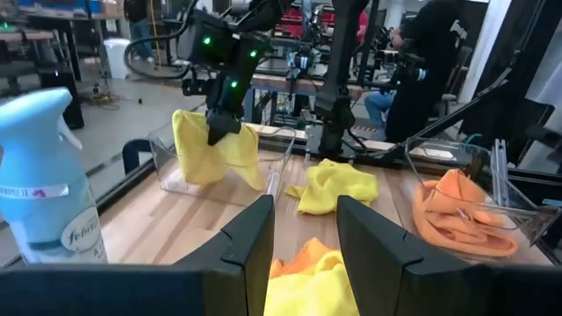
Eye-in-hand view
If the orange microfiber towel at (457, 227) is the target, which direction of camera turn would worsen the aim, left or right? left
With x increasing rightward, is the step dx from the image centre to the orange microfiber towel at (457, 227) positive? yes
